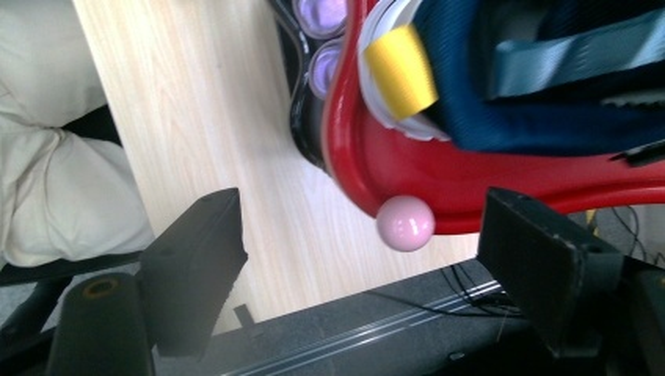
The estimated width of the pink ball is 1.2 inches.
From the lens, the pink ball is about 7.0 inches away.
